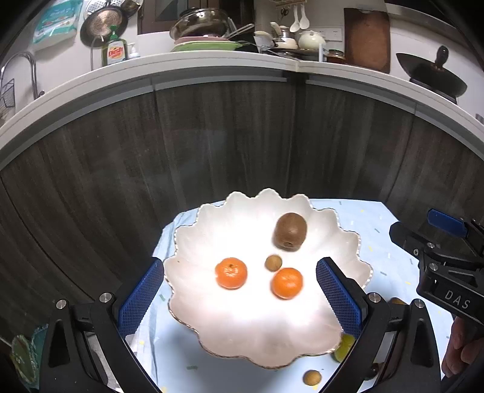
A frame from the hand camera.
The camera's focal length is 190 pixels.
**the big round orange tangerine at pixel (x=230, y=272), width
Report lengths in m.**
0.044m.

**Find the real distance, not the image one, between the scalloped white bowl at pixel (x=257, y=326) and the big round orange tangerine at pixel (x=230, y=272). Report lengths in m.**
0.085m.

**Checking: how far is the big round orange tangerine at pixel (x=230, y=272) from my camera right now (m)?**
0.240m.

